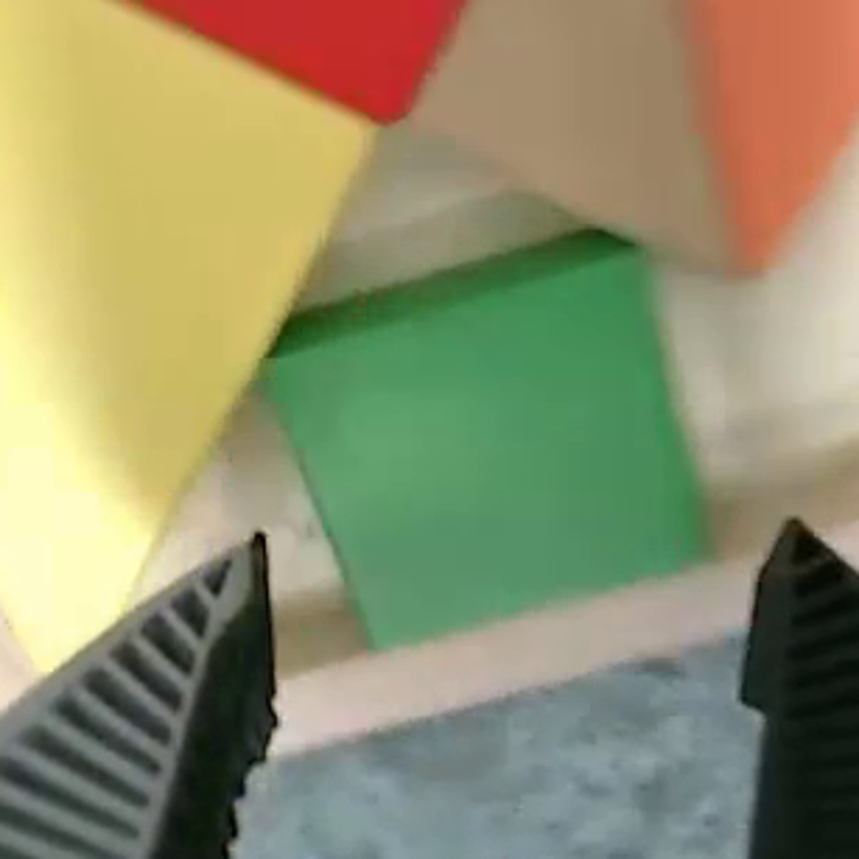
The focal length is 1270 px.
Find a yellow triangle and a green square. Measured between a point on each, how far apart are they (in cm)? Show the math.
Yellow triangle: pixel (54, 208), depth ≈ 9.3 cm
Green square: pixel (477, 415), depth ≈ 11.0 cm
Offset in the image plane ≈ 3.6 cm
Depth offset = 11.0 - 9.3 = 1.7 cm
Total distance = sqrt(offset in the image plane^2 + depth offset^2) = sqrt(3.6^2 + 1.7^2) = 4.0 cm
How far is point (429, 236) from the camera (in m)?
0.108
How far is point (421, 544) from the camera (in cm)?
11.8
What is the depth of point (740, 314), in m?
0.114
